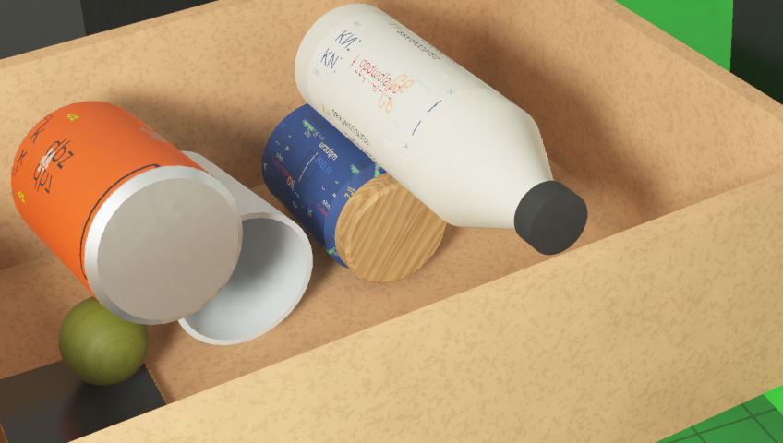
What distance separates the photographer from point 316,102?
0.782 meters

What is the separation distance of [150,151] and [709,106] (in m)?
0.274

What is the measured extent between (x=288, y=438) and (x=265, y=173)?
0.279 meters

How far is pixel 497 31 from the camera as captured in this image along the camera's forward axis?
0.906 metres

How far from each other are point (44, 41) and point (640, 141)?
2337 millimetres

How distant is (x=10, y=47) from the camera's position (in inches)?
116.56

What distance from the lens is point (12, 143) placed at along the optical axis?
0.789 m

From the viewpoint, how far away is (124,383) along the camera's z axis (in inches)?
28.75

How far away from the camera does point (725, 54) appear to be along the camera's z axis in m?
1.003

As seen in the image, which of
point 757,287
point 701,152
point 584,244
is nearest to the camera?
point 757,287

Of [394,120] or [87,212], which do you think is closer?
[87,212]

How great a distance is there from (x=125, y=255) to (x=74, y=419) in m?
0.103

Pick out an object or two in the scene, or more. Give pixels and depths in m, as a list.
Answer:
- ball (102, 344): 0.702 m
- can (126, 211): 0.645 m

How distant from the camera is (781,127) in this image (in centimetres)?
70.3

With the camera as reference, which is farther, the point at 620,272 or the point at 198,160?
the point at 198,160

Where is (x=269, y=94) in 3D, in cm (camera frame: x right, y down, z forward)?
(-6.9, -7.1, 85.7)

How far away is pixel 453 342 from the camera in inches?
23.57

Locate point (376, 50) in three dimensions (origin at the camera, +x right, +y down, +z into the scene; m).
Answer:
(-0.007, -0.084, 0.747)
